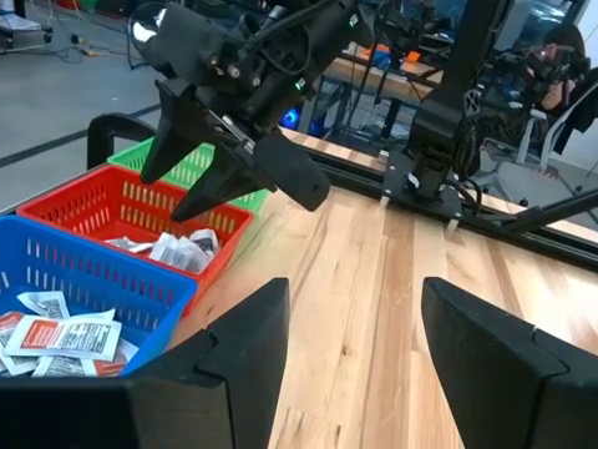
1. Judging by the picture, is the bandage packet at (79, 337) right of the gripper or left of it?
left
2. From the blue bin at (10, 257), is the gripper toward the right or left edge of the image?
right
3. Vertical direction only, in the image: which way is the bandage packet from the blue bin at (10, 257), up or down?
down
